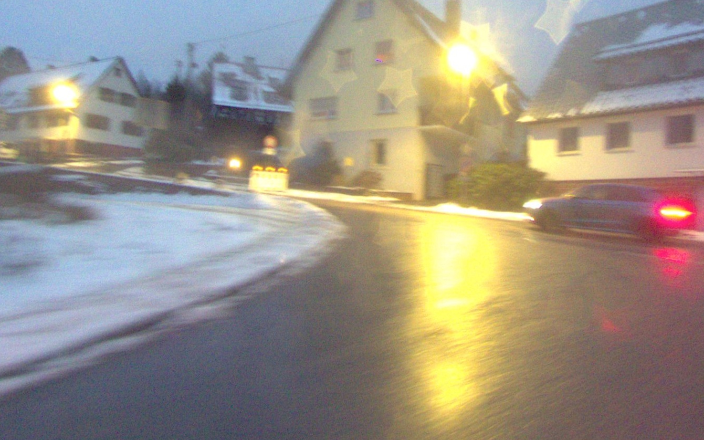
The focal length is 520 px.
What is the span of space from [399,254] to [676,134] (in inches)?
605

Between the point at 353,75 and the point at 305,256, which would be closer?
the point at 305,256

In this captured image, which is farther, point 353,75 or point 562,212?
point 353,75

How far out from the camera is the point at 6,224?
22.5 ft

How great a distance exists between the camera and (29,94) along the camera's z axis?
51.1 metres

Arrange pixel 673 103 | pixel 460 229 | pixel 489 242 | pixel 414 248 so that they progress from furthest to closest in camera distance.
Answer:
pixel 673 103
pixel 460 229
pixel 489 242
pixel 414 248

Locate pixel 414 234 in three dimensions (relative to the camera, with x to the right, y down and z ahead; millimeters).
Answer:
(1354, 299, 11495)

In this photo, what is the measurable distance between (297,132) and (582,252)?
24486 mm

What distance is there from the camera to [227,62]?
8.76m

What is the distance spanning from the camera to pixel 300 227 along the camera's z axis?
10344 millimetres

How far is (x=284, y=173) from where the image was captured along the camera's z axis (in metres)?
28.1

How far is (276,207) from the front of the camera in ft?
48.9

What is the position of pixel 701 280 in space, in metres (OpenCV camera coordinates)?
(4.96, 0.81, 7.75)

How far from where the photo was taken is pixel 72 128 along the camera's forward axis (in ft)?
153

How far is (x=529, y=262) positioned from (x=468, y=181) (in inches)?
570

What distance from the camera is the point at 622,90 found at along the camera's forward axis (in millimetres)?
20484

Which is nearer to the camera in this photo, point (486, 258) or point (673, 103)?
point (486, 258)

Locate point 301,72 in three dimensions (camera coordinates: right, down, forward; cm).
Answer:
(-320, -903, 3238)

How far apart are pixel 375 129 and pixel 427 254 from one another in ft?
68.9

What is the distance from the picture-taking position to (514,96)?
34.6 m

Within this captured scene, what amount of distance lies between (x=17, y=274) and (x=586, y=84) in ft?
72.8

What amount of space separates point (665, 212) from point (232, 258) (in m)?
11.0

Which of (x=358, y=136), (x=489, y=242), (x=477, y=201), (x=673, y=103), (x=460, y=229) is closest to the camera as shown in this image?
(x=489, y=242)
